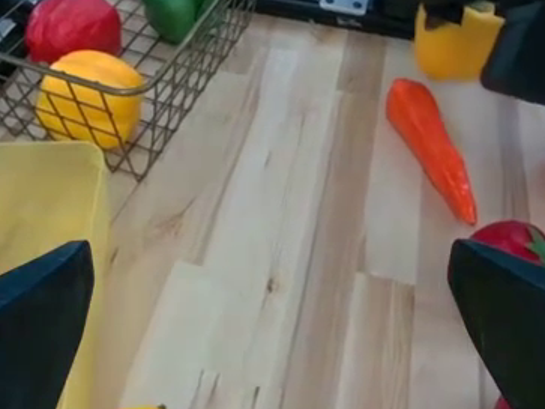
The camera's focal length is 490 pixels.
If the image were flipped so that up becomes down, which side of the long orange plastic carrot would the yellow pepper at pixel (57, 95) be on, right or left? left
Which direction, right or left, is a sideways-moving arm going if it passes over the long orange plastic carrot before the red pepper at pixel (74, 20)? left
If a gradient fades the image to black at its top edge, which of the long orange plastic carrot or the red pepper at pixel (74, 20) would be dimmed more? the red pepper
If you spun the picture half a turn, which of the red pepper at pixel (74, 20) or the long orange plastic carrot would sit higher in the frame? the long orange plastic carrot
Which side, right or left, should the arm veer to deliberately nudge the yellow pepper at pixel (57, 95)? left
